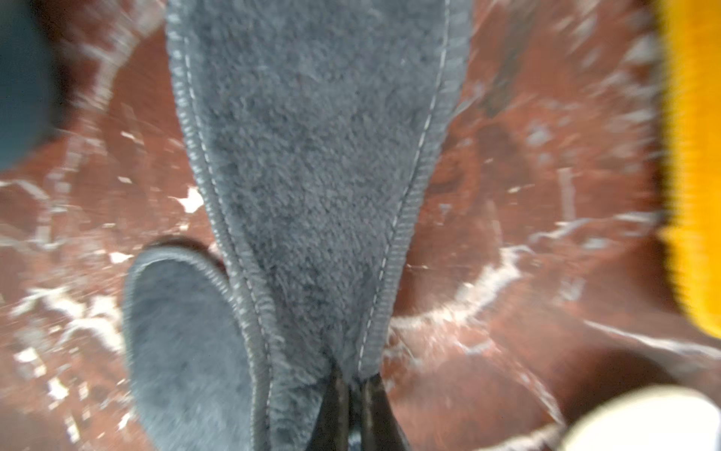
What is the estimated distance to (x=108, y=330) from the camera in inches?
5.12

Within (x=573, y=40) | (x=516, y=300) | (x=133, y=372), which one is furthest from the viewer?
(x=133, y=372)

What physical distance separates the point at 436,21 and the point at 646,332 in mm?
145

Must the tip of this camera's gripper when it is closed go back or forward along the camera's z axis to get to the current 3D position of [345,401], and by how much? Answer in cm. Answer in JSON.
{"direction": "back", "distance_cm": 2.3}

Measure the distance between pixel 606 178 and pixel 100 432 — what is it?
0.277 metres

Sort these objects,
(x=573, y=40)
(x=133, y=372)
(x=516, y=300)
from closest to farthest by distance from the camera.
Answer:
(x=573, y=40) → (x=516, y=300) → (x=133, y=372)

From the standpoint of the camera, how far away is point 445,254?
10.7 centimetres

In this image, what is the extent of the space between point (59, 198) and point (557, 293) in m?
0.225

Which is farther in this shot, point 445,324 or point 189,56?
point 445,324

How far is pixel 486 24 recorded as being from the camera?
89 mm

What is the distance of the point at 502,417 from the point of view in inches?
4.76

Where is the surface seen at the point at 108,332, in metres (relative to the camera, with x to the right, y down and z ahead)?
(-0.125, 0.050, 0.130)

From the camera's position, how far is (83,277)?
125 millimetres

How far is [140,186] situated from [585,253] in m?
0.190

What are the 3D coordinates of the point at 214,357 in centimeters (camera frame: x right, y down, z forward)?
(-6.7, 5.9, 12.3)

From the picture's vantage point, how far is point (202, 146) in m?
0.098

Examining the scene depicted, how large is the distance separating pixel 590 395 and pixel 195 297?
0.609 ft

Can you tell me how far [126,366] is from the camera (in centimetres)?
13.3

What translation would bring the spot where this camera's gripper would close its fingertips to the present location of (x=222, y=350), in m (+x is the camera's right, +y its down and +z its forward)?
(-0.063, 0.004, 0.027)

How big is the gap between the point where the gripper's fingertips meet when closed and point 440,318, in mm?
45

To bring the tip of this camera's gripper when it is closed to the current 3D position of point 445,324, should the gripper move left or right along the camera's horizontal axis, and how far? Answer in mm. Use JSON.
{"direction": "right", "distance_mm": 41}

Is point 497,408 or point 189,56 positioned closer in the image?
point 189,56

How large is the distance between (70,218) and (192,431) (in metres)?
0.115

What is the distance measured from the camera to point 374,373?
8.5cm

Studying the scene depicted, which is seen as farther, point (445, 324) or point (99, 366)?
point (99, 366)

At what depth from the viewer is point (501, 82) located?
9.3 cm

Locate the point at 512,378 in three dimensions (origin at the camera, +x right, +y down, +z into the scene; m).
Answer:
(0.074, 0.065, 0.116)
